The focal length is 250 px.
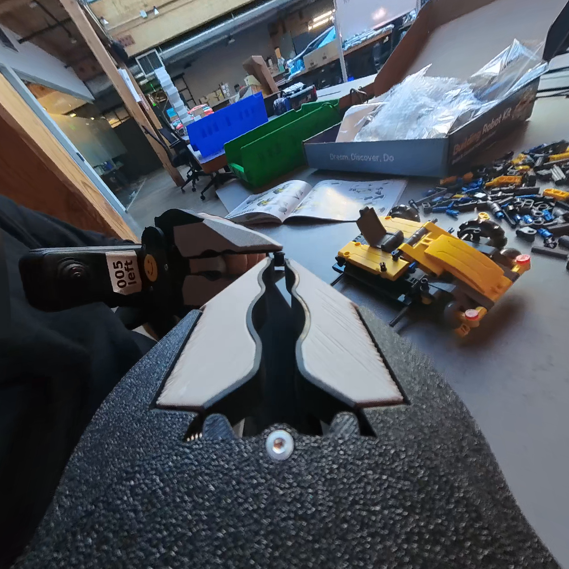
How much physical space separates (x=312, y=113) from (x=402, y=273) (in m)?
0.550

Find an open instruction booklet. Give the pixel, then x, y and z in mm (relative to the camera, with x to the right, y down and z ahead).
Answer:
(322,195), at (68, -159, 447)

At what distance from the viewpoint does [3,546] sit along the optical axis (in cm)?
12.5

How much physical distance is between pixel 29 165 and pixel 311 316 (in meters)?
0.965

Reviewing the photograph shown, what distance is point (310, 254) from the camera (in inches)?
13.64

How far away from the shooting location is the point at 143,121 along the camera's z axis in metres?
4.066

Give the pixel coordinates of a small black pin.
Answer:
[278,256]

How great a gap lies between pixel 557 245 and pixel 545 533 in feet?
0.732

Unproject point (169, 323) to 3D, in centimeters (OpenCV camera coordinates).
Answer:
(-22.0, 7.5, 47.3)

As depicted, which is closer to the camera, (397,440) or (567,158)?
(397,440)

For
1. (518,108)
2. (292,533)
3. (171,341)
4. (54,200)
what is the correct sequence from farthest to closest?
(54,200) → (518,108) → (171,341) → (292,533)

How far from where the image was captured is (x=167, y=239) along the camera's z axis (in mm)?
208

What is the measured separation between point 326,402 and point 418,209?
1.138 ft

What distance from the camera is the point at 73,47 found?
495.0 cm

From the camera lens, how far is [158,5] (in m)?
5.001

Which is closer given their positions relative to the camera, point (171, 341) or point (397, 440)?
point (397, 440)

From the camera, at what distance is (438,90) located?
0.422 meters

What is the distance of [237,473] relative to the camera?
0.154 feet

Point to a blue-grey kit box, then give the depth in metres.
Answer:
(386, 156), 0.407 metres

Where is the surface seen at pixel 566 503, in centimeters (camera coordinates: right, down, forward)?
(13.4, 10.4, 11.9)

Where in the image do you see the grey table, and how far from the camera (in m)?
(466, 391), 0.166 m
